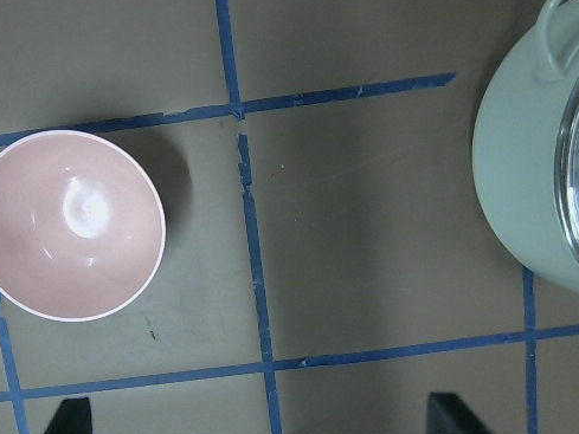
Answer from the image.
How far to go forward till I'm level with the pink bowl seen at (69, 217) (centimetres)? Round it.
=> 32 cm
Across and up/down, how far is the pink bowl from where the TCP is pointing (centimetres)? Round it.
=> left by 14 cm, up by 2 cm
